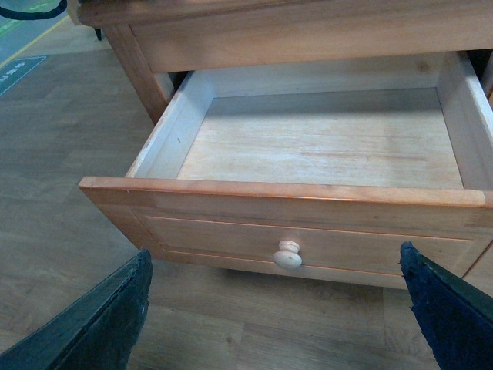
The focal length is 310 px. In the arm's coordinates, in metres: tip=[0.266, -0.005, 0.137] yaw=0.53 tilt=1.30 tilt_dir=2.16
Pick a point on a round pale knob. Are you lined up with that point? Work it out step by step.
Round pale knob: pixel (289, 255)
Spot straight below the gripper: below the picture
Offset right in the picture ≈ -0.002 m
Offset up in the picture ≈ 0.084 m
Picture right, in the arm's axes = (cos(yaw), sin(yaw)) = (cos(0.53), sin(0.53)) = (0.863, 0.506)
Picture up, in the arm's axes = (-sin(yaw), cos(yaw)) = (-0.506, 0.863)
Move = offset right × picture right + offset up × picture up = -0.002 × (0.863, 0.506) + 0.084 × (-0.506, 0.863) = (-0.044, 0.071) m
Target = tip + move = (0.266, -0.005) + (-0.044, 0.071) = (0.222, 0.066) m
Length of the move = √((-0.044)² + 0.071²) = 0.084 m
Lined up (within 0.02 m)? 0.084 ≥ 0.02, so no
